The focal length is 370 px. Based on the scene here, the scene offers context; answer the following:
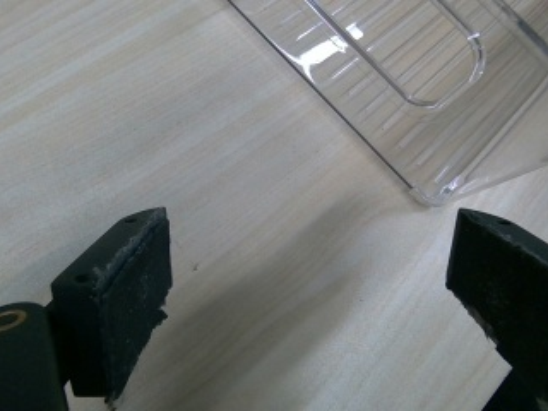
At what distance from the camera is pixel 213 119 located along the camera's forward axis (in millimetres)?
141

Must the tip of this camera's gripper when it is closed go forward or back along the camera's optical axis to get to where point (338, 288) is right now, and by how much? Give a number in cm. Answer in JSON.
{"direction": "forward", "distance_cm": 1.9}

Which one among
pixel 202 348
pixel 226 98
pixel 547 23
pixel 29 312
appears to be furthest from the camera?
pixel 547 23

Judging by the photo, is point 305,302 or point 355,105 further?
point 355,105

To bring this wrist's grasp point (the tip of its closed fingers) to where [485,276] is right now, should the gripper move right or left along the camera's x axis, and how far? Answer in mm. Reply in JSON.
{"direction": "right", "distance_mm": 37}

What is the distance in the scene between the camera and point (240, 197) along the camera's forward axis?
0.443 feet

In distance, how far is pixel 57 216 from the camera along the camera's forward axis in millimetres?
123

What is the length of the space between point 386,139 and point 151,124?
91 mm

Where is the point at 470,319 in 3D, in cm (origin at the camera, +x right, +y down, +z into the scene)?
(7.3, 4.3, 13.8)

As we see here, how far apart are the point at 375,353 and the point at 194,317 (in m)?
0.06

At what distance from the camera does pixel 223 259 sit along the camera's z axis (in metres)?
0.13

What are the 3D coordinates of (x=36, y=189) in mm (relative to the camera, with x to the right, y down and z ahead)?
(-79, -5, 124)

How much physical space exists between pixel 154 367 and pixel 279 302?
0.04 meters

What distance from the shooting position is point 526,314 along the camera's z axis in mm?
71

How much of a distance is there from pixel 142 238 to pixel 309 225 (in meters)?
0.07

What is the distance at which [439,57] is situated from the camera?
0.17 metres

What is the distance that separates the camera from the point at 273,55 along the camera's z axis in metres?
0.15

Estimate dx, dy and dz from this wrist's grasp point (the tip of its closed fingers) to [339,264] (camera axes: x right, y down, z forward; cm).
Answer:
(1.3, 1.4, 2.1)

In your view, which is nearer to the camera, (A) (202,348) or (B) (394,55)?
(A) (202,348)

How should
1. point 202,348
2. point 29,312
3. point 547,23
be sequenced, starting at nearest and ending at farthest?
point 29,312 < point 202,348 < point 547,23

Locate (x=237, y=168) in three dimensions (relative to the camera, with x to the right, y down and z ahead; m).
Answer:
(-0.014, -0.014, 0.137)

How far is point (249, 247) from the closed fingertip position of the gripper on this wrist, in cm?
2.7

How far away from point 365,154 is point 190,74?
0.246 ft

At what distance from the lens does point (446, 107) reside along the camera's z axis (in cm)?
15.9

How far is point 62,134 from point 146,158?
0.098ft

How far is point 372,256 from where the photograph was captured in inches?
5.41

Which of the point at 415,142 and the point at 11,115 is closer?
the point at 11,115
